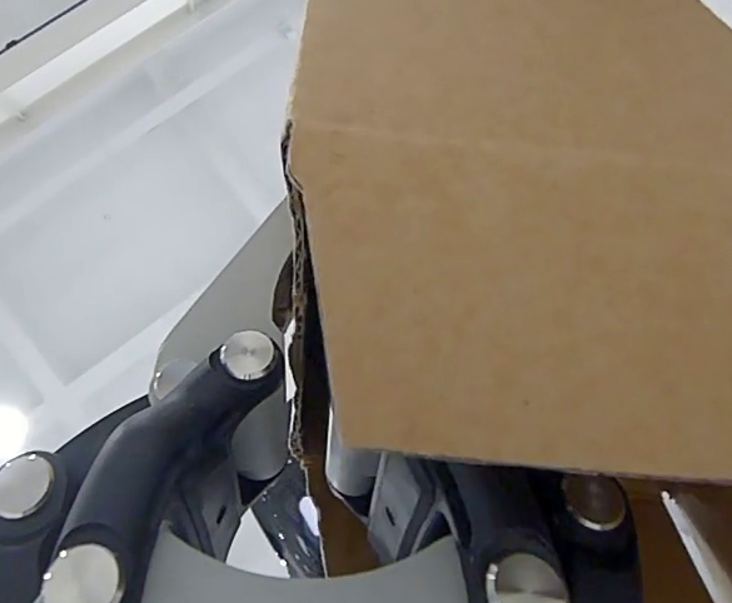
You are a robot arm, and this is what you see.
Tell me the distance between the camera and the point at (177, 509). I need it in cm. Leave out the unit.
8
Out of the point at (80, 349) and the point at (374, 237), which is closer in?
point at (374, 237)
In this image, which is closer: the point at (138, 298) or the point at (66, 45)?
point at (66, 45)
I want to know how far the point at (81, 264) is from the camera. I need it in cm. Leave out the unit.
361
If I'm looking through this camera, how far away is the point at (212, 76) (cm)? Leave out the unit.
357
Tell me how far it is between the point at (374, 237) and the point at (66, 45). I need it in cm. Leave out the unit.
342
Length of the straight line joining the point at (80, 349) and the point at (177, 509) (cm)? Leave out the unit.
400
